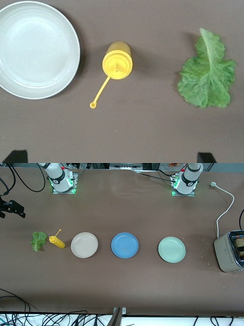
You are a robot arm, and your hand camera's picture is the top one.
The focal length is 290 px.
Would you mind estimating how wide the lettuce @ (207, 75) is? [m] 0.106 metres.
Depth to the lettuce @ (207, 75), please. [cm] 57.7 centimetres.
